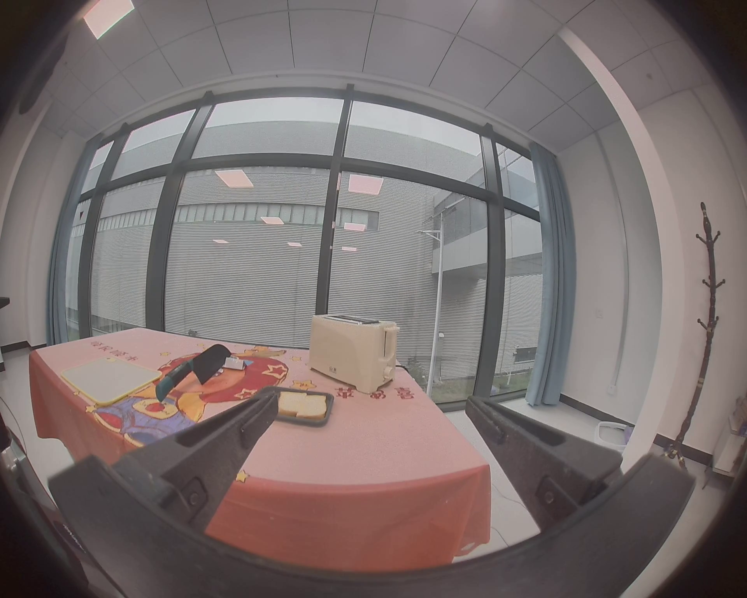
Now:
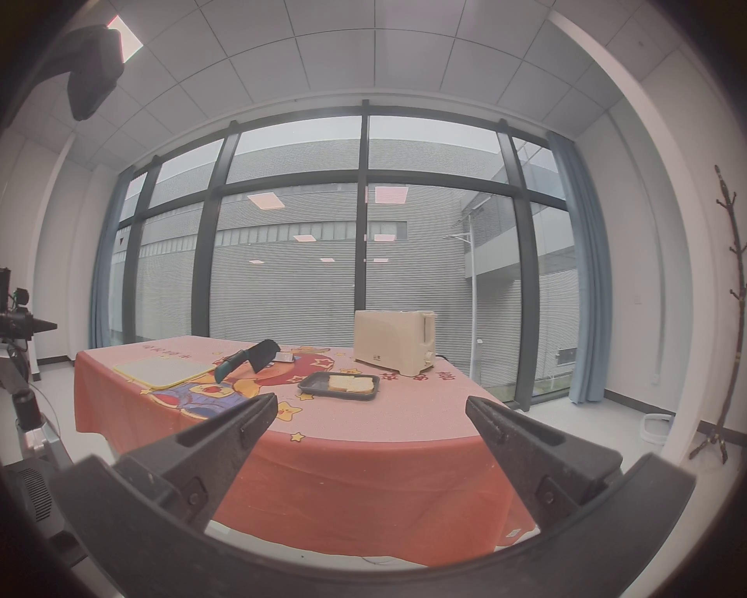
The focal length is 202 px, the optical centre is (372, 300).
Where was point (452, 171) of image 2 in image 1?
[431, 166]
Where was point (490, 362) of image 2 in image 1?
[451, 356]
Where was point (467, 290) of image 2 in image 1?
[432, 285]
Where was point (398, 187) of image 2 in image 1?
[373, 178]
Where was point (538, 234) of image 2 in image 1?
[508, 238]
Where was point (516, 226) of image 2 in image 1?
[487, 228]
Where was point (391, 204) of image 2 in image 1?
[364, 194]
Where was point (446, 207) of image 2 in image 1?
[419, 202]
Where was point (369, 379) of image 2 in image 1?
[322, 398]
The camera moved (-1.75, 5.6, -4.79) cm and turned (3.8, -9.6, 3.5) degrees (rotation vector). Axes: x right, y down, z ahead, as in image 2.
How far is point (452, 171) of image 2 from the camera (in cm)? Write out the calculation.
Same point in image 1: (431, 166)
Lens distortion: too large to triangulate
Depth by eye ≈ 153.3 cm
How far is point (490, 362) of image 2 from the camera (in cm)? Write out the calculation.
Same point in image 1: (451, 356)
Lens distortion: too large to triangulate
Depth by eye ≈ 149.5 cm
